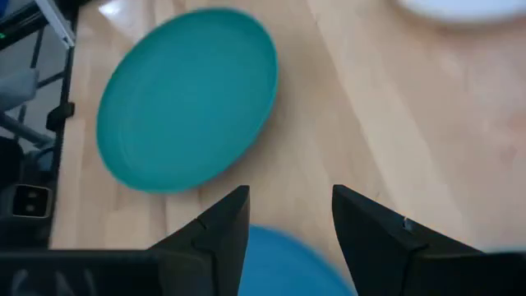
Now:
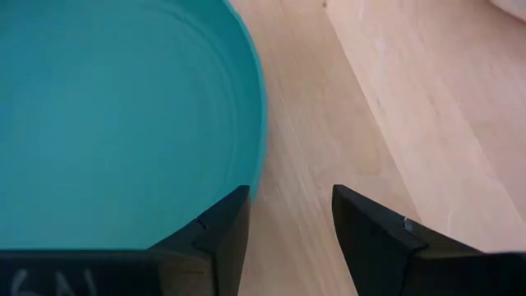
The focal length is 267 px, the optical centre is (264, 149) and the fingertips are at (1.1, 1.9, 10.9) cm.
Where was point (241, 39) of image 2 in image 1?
[268, 44]
